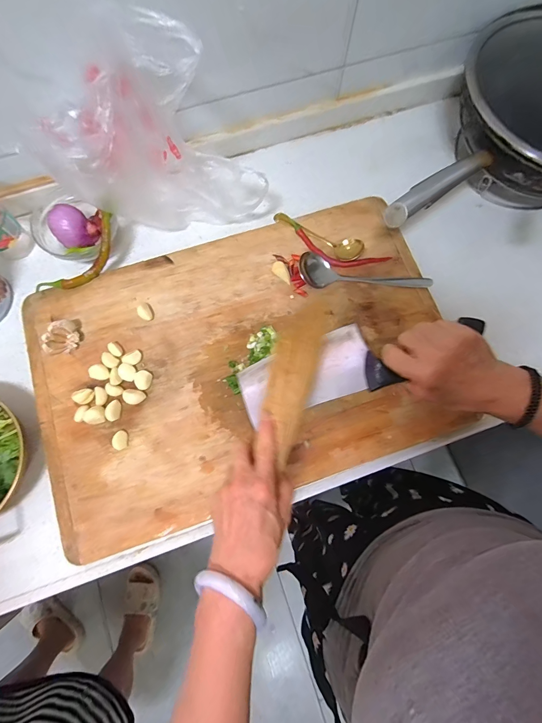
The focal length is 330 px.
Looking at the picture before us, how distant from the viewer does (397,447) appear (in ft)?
1.473

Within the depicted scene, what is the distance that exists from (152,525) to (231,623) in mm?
197

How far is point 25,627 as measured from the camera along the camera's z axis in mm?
1017

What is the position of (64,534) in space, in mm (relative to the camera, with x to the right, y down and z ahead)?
(-268, 225, 425)

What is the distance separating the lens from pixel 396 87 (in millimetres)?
608

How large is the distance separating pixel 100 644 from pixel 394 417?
1264mm

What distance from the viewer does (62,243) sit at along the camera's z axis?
0.515 m

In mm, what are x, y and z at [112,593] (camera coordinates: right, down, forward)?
(-543, 797, 1125)

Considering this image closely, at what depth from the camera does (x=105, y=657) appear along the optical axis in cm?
105.5

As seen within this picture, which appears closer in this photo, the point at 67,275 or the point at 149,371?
the point at 149,371

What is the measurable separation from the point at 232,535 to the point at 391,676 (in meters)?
0.150

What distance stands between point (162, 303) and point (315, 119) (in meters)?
0.426

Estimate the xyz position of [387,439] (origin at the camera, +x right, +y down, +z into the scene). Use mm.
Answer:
(162, 108, 454)

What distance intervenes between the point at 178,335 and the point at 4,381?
0.272 metres

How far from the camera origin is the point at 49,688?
689mm

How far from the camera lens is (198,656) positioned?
0.266 m

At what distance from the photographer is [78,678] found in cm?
71.8

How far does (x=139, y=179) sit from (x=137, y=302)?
0.173m

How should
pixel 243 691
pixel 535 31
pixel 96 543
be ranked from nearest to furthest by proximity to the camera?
pixel 243 691 → pixel 96 543 → pixel 535 31

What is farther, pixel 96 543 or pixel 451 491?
pixel 451 491

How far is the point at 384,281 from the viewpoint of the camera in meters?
0.502

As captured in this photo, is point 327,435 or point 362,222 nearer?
point 327,435

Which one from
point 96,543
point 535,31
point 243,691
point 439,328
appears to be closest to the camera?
point 243,691
